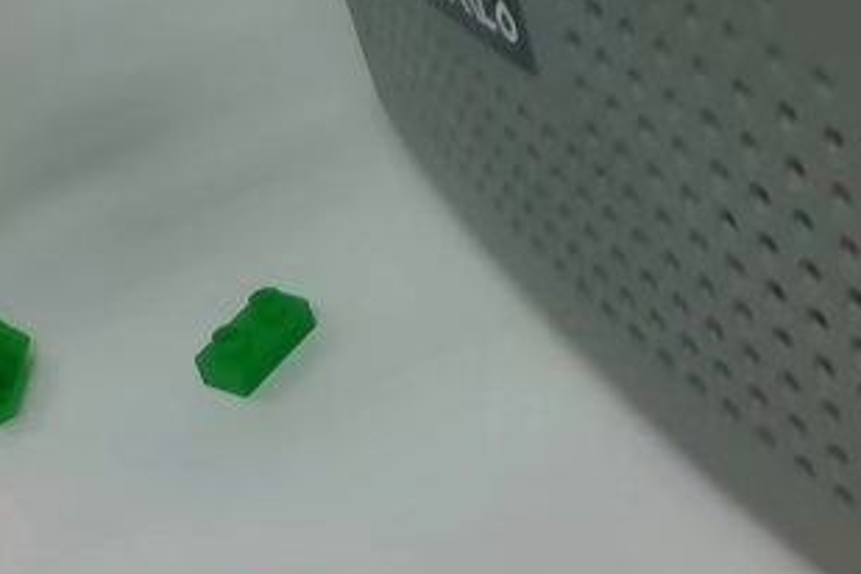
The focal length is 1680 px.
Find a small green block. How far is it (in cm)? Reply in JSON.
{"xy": [277, 321], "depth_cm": 44.5}
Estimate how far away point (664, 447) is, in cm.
37.7
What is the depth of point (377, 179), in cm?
50.1
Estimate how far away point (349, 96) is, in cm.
54.5
